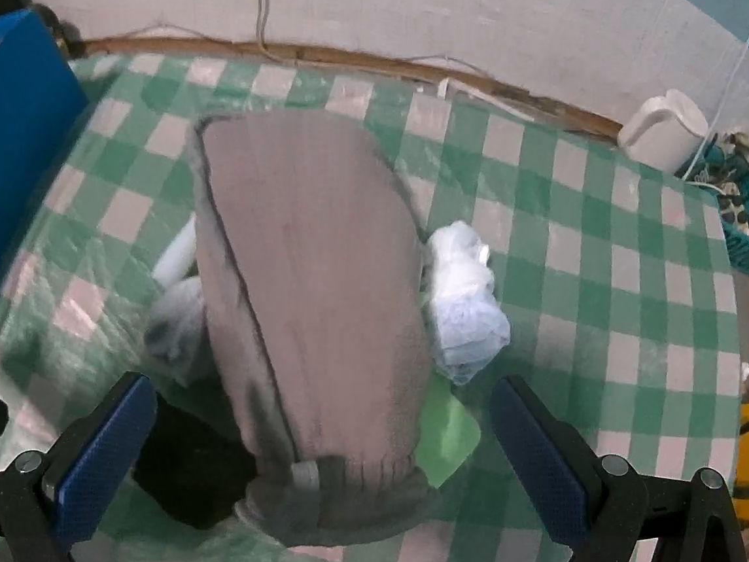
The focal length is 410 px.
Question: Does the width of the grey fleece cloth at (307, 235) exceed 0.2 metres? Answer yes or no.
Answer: No

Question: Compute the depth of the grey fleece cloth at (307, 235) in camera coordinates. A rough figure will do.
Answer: It's 17 centimetres away.

